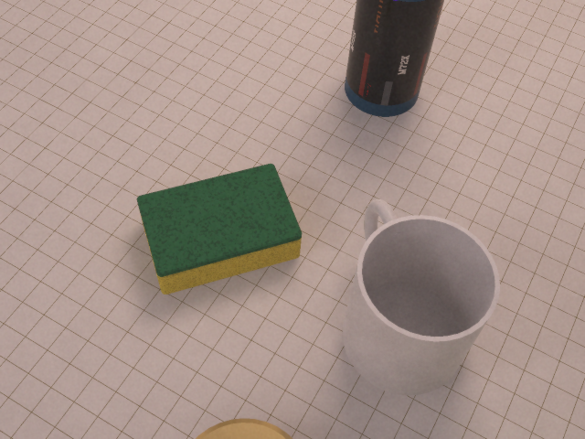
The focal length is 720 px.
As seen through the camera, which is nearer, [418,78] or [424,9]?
[424,9]

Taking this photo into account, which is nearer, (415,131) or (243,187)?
(243,187)

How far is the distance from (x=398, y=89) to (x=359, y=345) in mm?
237

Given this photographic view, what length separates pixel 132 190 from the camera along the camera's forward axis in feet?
1.92

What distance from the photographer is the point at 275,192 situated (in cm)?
54.7

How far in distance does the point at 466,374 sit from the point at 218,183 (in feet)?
0.75

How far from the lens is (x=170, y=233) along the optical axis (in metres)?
0.52

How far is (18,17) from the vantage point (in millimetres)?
687

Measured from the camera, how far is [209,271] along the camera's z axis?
0.53 m

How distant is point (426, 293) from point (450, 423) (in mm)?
97

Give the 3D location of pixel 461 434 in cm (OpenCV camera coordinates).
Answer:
(11.4, 14.5, 48.7)

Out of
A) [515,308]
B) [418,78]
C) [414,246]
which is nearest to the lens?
[414,246]

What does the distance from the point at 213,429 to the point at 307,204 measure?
0.21 metres

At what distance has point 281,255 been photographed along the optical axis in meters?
0.54

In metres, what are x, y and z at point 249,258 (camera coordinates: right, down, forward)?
(-0.031, 0.028, 0.530)

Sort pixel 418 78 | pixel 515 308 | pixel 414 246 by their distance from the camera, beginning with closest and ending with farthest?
pixel 414 246
pixel 515 308
pixel 418 78

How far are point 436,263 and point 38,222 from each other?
30.6cm

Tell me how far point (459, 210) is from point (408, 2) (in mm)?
170

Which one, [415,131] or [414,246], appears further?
[415,131]

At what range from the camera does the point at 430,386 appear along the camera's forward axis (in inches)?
19.34

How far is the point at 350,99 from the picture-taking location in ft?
2.11

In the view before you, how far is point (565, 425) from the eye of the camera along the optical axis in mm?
493

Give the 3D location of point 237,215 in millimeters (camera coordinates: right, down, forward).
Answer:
(-41, -3, 535)
